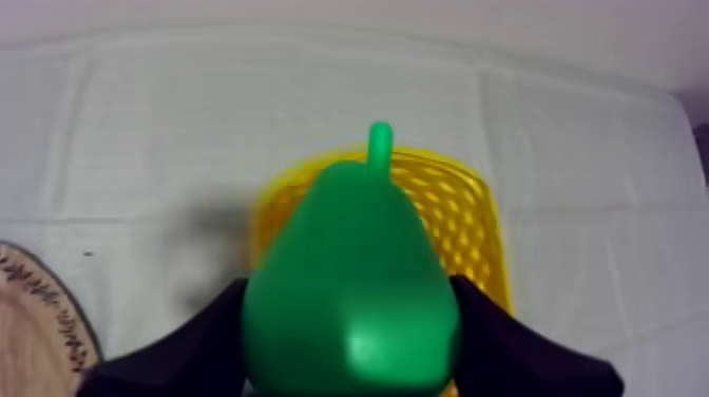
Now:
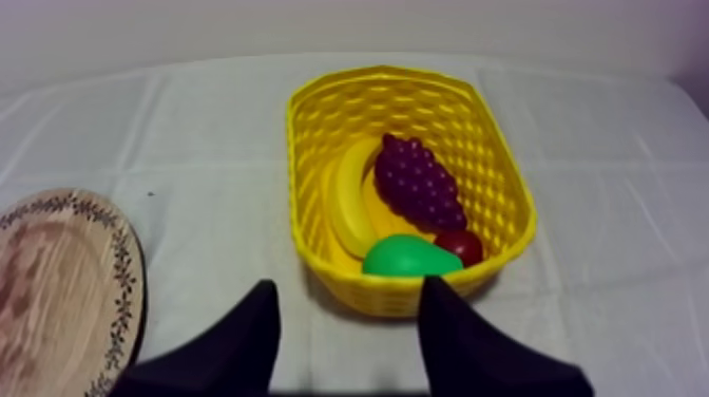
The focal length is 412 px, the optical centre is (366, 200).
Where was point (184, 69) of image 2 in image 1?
[110, 44]
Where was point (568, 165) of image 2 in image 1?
[556, 223]
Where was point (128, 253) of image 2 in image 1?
[80, 343]
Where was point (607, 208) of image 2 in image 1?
[582, 278]
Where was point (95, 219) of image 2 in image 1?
[33, 291]
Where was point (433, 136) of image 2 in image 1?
[421, 202]
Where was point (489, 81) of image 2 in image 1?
[491, 92]
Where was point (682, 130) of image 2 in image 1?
[675, 168]
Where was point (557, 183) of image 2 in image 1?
[541, 248]
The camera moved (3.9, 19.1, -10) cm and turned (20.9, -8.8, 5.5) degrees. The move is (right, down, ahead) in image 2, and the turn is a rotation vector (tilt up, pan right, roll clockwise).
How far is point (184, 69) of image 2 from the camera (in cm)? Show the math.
Same point in image 1: (110, 44)
Lens distortion: too large to triangulate
Depth by eye ≈ 53.2 cm
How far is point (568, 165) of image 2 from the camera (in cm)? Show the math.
Same point in image 1: (556, 223)
Lens distortion: too large to triangulate
Depth by eye ≈ 46.1 cm
